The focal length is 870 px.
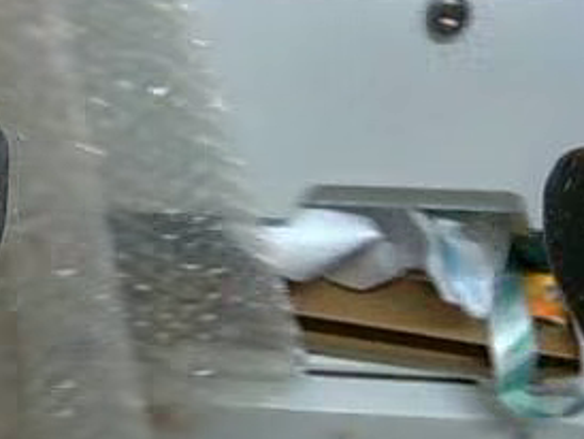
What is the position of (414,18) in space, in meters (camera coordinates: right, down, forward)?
(0.059, -0.097, 0.415)

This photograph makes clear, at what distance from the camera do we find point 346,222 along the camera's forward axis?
1.652 ft

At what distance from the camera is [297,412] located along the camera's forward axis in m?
0.581

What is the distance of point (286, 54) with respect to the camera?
42.2cm

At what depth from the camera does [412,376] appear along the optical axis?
58.0 cm

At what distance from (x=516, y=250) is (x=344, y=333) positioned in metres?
0.116

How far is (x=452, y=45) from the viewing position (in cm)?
42.5

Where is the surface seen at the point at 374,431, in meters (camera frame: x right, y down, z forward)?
(0.052, 0.135, 0.591)

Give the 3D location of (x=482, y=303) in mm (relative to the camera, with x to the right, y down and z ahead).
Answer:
(110, 47, 527)

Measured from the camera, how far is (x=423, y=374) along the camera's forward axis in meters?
0.571

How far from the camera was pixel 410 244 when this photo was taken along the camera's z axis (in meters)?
0.512

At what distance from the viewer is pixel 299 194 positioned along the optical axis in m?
0.480

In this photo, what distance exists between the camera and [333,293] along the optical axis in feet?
1.793
